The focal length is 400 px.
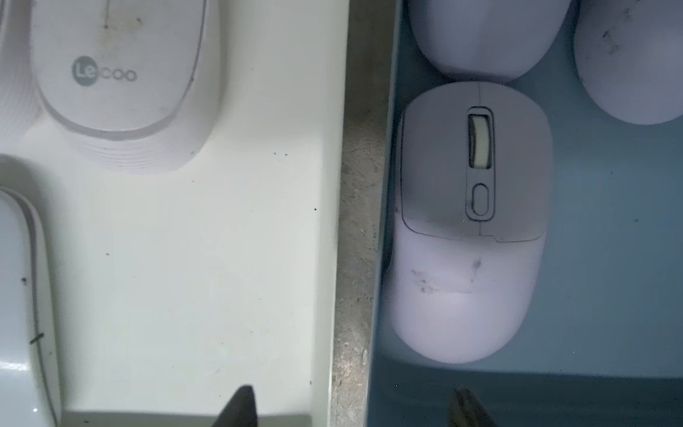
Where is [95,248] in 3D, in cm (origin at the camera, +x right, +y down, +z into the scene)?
(-10.8, 1.4, 17.6)

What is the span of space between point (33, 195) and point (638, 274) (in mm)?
272

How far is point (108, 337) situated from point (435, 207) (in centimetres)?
15.5

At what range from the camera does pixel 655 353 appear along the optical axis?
0.633ft

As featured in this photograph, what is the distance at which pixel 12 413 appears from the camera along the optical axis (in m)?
0.170

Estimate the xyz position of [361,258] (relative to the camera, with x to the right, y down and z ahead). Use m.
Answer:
(0.009, 0.018, 0.178)

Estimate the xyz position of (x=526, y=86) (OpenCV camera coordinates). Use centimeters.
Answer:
(7.9, -5.1, 16.6)

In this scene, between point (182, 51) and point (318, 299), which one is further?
point (318, 299)

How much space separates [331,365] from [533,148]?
0.378ft

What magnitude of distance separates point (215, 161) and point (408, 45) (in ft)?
0.302

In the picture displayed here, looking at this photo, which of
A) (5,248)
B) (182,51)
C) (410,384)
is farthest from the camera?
(410,384)

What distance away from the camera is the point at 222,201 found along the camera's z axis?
0.562 feet

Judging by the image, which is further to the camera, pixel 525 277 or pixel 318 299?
pixel 318 299

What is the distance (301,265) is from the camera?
178 millimetres

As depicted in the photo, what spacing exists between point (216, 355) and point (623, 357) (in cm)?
19.2

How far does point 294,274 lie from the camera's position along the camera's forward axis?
0.179 metres

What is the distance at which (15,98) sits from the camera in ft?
0.479

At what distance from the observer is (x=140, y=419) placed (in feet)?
0.634

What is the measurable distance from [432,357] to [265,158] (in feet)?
0.337

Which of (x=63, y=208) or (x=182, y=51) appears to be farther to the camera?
(x=63, y=208)

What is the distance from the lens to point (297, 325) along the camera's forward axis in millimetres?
184

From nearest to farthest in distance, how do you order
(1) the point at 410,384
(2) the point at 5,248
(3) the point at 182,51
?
(3) the point at 182,51
(2) the point at 5,248
(1) the point at 410,384

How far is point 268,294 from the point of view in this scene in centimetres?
18.0
